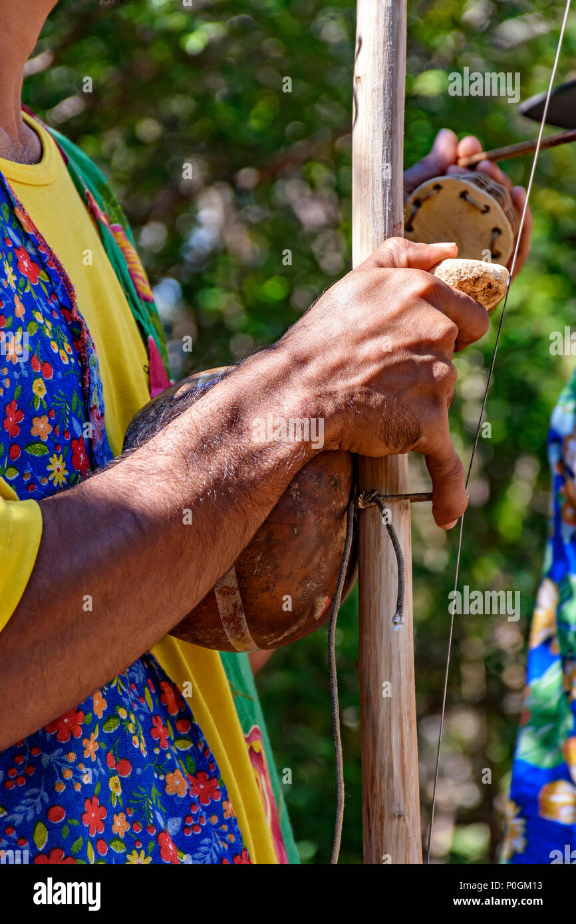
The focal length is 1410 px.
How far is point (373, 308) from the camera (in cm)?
71.7
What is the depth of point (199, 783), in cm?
77.9
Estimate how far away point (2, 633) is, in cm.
61.4
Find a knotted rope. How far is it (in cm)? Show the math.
Pixel: (334, 616)
Edges: (331, 863), (381, 494)
Span in the image = sqrt((381 - 331)**2 + (863 - 494)**2) = 372 px
True span ~ 20.0 cm
Depth = focal length * true span / span in the image = 1410 * 20.0 / 372 = 75.8 cm
